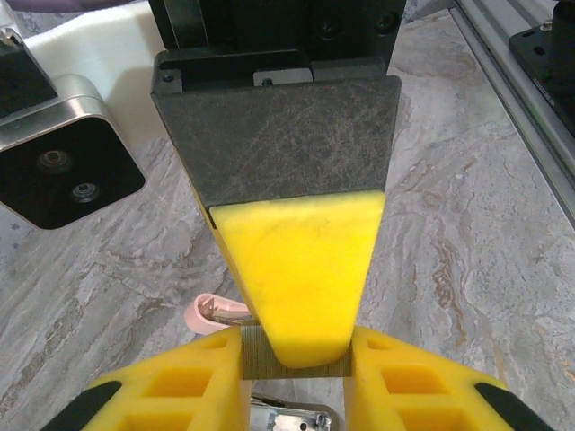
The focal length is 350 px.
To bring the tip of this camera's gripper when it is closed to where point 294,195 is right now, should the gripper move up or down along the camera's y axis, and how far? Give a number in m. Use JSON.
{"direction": "up", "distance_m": 0.039}

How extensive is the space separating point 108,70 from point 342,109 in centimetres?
8.1

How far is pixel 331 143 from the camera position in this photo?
73mm

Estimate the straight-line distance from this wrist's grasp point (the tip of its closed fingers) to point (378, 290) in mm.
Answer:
175

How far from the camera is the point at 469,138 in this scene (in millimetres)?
310

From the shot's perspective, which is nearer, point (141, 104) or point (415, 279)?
point (141, 104)

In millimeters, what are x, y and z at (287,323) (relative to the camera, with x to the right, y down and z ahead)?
(-1, 22, 71)

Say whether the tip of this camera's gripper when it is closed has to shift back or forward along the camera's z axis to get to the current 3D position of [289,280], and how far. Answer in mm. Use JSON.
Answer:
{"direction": "back", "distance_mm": 24}

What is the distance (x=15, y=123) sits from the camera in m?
0.099

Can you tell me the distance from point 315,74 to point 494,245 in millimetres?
207

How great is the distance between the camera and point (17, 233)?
0.587 meters

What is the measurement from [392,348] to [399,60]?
17.36 inches

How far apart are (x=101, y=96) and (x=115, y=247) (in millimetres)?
375

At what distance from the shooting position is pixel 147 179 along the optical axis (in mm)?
526

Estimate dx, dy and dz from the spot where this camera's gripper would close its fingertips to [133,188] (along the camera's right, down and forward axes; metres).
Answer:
(-0.063, -0.046, 0.043)

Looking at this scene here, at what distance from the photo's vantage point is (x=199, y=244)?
0.375 m

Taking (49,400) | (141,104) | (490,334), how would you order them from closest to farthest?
(141,104)
(490,334)
(49,400)

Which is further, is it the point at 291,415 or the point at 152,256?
the point at 152,256

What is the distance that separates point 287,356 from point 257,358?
0.011 meters

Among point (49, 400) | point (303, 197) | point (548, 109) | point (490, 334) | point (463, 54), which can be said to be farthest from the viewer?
point (463, 54)

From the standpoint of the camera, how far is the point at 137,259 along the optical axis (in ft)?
1.332

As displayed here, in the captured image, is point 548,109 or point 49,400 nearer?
point 548,109

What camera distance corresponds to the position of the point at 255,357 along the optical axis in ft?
0.267

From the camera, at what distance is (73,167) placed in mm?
114

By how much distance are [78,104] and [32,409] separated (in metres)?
0.355

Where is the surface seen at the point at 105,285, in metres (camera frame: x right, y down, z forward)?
(-0.213, 0.079, 0.400)

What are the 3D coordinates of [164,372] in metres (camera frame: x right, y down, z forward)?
(-0.025, 0.031, 0.069)
